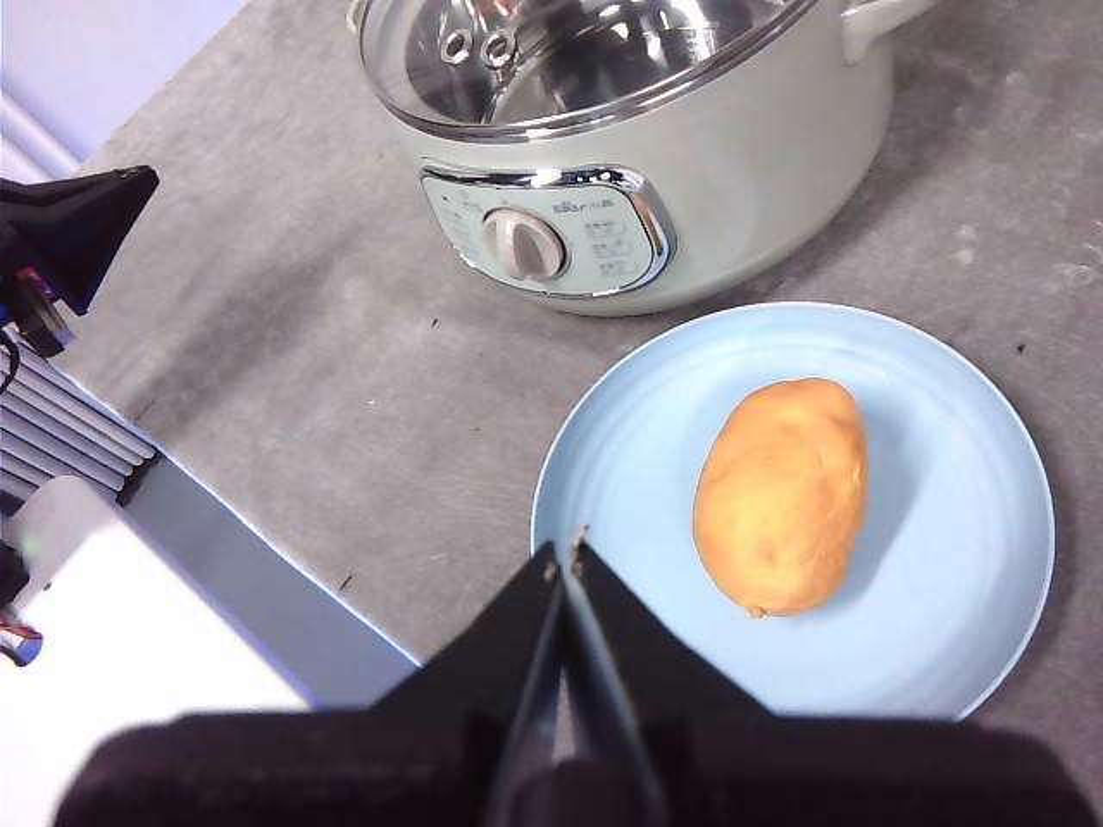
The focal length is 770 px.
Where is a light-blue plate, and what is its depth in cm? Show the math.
Location: (928, 624)
Endpoints: (619, 361), (1026, 643)
Size in pixels = √((1026 - 619)² + (643 - 361)²) = 495 px
Real size ≈ 19.7 cm
Distance = focal length · real size / size in pixels = 770 · 19.7 / 495 = 30.6 cm
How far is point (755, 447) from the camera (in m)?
0.290
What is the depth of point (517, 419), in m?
0.407
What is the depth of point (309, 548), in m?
0.410
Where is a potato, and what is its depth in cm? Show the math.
Location: (779, 507)
Endpoints: (779, 383), (779, 614)
Size in pixels = 614 - 383 = 231 px
Real size ≈ 8.8 cm
Distance = focal length · real size / size in pixels = 770 · 8.8 / 231 = 29.3 cm
